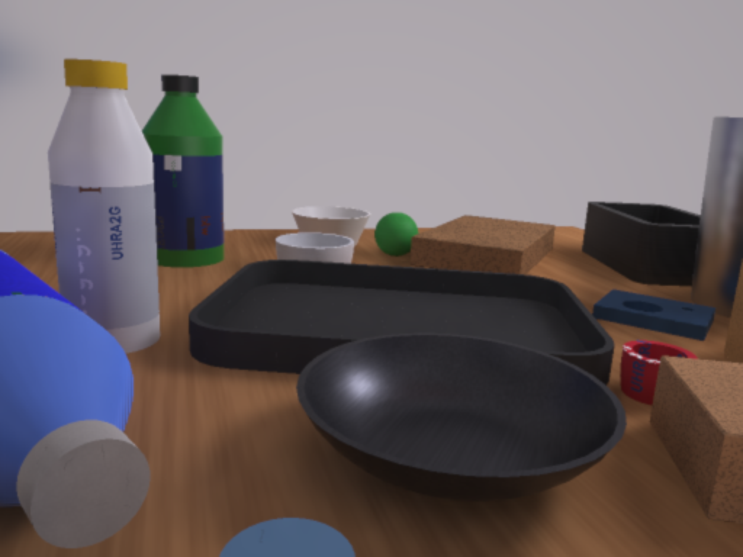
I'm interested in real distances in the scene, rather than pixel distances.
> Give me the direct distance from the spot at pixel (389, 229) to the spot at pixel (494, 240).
Roughly 97 millimetres
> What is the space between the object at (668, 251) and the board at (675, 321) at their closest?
Roughly 78 millimetres
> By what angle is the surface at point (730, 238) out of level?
Roughly 87 degrees
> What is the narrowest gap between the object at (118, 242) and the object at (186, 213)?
Roughly 146 millimetres
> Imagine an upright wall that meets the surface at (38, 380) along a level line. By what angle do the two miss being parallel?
Roughly 61 degrees
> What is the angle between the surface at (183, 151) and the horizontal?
Roughly 90 degrees
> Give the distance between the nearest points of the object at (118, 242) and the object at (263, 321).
Roughly 21 millimetres
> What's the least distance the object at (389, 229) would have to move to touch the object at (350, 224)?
Roughly 22 millimetres
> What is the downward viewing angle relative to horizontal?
Roughly 15 degrees
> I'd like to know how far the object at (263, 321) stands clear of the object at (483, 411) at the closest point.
Roughly 6 millimetres
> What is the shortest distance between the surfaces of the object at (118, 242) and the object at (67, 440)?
Roughly 16 millimetres
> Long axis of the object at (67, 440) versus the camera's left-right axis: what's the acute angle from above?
Roughly 48 degrees
